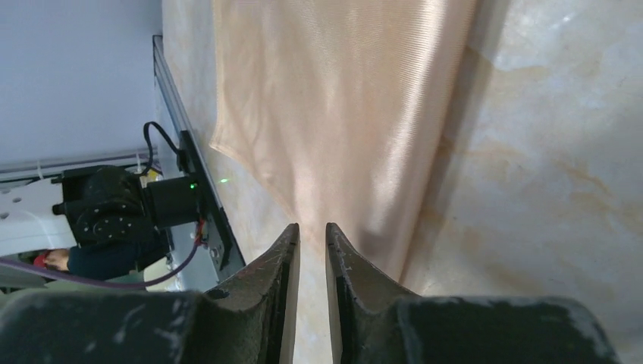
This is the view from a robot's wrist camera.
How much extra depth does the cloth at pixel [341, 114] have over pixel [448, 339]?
It's 13.4 centimeters deeper.

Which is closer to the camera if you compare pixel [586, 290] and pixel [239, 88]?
Pixel [586, 290] is nearer the lens.

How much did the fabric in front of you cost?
I can't tell its price from a photo.

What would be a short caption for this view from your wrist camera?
Gripper over a table with fabric

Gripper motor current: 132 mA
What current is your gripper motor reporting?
132 mA

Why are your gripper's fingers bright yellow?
They aren't; they're black.

